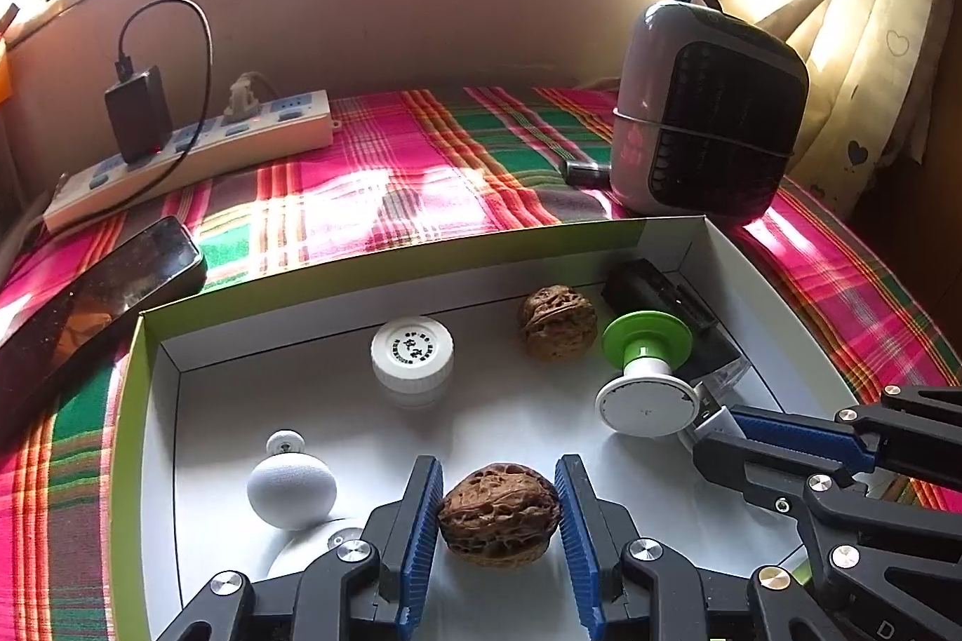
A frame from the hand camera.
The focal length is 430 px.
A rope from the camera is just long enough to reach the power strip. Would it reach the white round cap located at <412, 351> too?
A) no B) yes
B)
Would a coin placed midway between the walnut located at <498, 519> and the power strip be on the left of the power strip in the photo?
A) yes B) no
B)
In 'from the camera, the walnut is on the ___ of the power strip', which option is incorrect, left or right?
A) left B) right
A)
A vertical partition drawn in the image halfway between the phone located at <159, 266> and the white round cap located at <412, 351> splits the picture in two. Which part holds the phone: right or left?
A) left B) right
A)
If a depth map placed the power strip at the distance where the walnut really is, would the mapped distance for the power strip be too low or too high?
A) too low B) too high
A)
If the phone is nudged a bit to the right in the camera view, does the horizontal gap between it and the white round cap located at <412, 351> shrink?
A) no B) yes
B)
